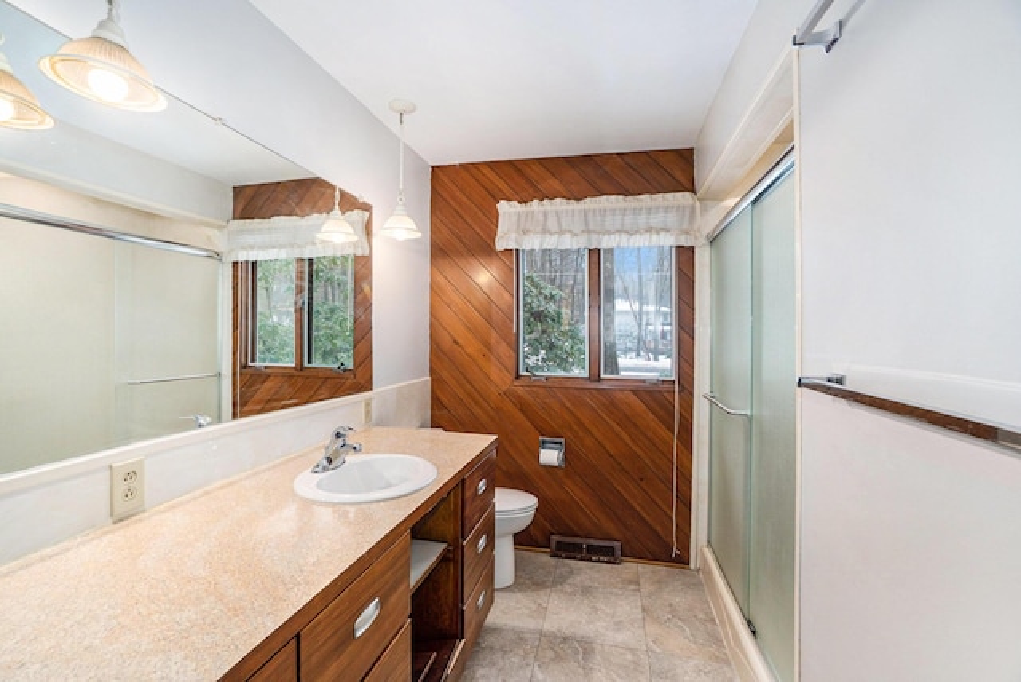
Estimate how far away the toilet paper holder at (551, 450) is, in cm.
255.3
